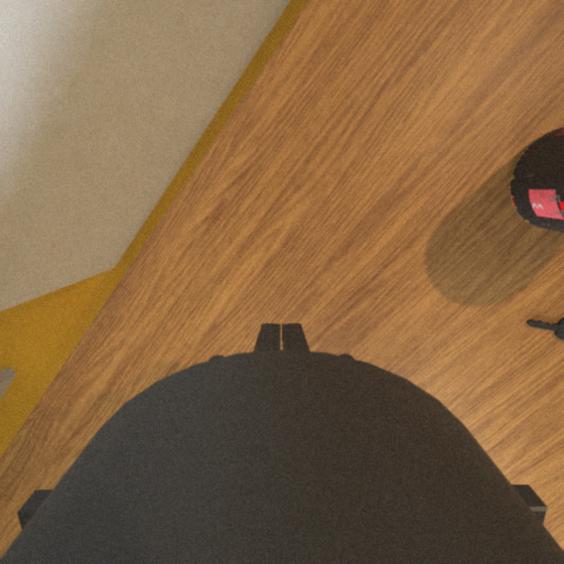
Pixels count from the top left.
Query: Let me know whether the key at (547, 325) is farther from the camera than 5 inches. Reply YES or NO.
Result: YES
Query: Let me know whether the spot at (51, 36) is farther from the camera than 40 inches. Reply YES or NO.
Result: NO
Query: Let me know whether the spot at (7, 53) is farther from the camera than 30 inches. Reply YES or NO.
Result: NO
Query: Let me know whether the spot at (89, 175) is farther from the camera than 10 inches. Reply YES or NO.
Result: YES
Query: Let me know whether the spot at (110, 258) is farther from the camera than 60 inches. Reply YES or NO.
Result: NO
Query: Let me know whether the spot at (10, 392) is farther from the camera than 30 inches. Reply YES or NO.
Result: YES
